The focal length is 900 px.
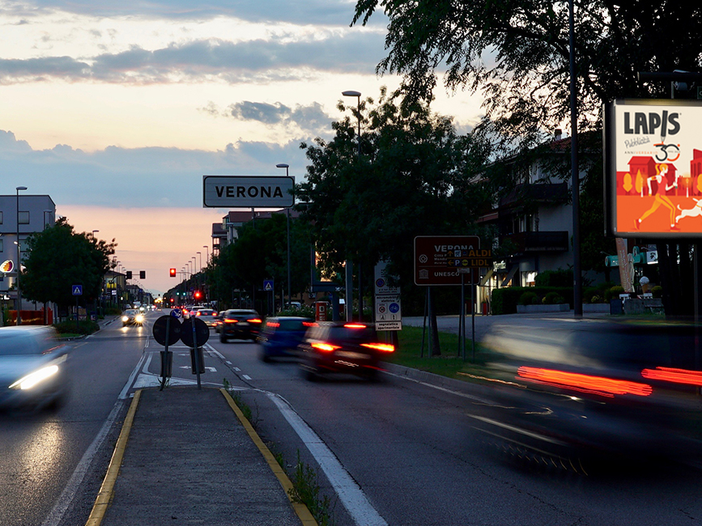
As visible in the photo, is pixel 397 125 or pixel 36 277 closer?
pixel 397 125

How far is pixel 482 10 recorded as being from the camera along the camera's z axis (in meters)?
17.6

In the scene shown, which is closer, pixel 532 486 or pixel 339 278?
pixel 532 486

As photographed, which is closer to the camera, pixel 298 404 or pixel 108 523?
pixel 108 523

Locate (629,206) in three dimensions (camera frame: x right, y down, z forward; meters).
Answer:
(4.38, -0.89, 13.96)

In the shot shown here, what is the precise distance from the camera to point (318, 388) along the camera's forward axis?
20.6 meters

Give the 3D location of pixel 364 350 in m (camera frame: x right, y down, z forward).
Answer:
(0.34, 2.13, 21.74)

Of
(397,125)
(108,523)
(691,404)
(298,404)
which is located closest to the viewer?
(108,523)

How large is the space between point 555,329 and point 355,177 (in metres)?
20.2

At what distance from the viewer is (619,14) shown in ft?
57.0

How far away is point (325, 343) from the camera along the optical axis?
72.2ft

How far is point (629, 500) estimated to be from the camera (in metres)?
7.99

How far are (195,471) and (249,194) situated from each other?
33.5 ft

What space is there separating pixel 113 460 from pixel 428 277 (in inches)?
760

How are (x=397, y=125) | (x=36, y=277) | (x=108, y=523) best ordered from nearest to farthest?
(x=108, y=523) → (x=397, y=125) → (x=36, y=277)

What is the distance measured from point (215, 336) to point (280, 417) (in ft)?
150

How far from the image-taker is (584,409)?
8982 millimetres

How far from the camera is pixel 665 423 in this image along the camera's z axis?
331 inches

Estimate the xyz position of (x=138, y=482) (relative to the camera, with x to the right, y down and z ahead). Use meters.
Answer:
(-1.93, 2.00, 8.22)

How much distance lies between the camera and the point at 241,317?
155 feet

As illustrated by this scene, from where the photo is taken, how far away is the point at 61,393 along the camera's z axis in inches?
632

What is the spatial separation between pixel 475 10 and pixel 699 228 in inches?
265

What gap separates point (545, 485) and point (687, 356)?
6.13 feet
